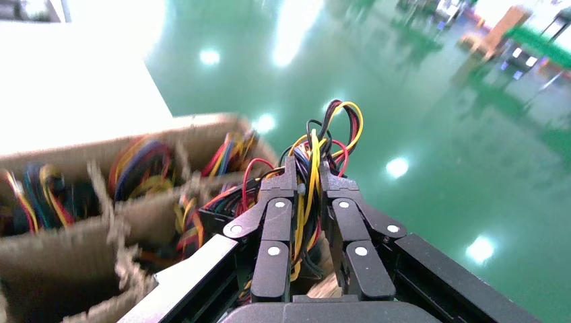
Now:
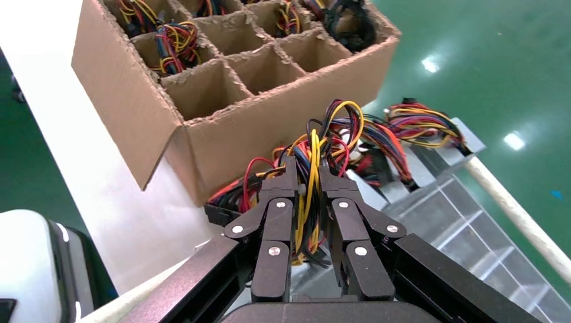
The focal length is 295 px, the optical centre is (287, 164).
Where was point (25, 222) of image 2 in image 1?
out of view
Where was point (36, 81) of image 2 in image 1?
out of view
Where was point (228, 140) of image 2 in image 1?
out of view
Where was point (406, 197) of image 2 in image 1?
out of view
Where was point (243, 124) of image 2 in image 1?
out of view
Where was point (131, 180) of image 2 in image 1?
out of view
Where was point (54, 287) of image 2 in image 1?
out of view
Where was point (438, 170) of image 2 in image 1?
out of view
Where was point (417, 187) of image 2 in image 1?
out of view
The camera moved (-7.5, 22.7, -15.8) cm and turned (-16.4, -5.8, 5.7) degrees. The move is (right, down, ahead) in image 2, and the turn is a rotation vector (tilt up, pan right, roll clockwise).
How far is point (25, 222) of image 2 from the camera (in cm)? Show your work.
Same point in image 1: out of view, so can't triangulate
Depth by eye: about 76.9 cm
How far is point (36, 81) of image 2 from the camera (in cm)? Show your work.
Same point in image 1: out of view, so can't triangulate
Depth by eye: about 56.9 cm
